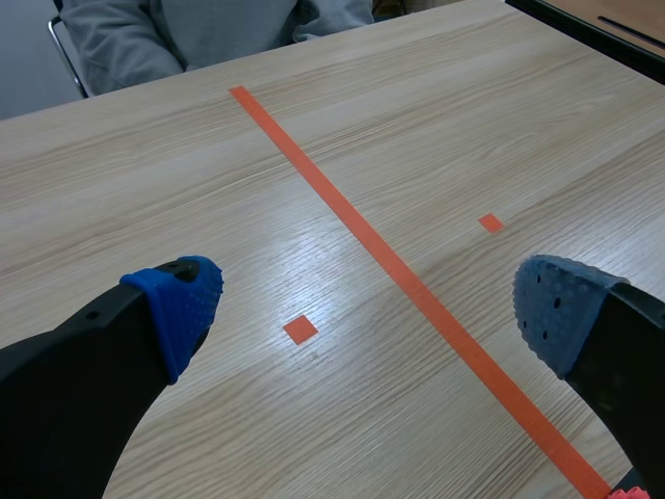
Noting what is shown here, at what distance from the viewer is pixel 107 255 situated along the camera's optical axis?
0.353 m

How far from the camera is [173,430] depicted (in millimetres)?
275

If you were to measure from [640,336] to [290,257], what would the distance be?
305mm

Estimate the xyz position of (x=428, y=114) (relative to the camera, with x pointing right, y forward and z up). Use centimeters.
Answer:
(11.3, 49.6, 17.4)

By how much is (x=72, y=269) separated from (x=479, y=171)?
1.333ft

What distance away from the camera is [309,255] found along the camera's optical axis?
14.37 inches

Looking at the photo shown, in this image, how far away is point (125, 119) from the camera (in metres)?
0.459

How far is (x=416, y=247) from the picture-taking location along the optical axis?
0.377m

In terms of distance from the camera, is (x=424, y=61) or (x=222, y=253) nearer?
(x=222, y=253)

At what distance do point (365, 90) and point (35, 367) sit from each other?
0.515 meters

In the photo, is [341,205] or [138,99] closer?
[341,205]

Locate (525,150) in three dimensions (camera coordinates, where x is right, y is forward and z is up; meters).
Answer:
(0.218, 0.469, 0.124)

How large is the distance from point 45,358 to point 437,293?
31.6cm

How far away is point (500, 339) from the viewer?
32.8cm

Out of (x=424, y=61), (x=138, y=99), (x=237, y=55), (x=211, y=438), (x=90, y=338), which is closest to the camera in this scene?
(x=90, y=338)

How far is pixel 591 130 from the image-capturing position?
0.498 metres

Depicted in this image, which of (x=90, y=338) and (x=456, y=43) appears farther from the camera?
(x=456, y=43)

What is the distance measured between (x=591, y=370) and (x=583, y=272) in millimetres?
21

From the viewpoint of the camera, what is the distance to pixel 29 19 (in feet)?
2.476

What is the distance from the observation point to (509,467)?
272mm

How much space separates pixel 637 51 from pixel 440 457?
25.68 inches

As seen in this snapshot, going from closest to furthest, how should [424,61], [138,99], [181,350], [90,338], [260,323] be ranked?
[90,338] < [181,350] < [260,323] < [138,99] < [424,61]

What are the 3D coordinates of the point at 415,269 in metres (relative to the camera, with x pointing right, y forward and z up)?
(0.070, 0.362, -0.011)
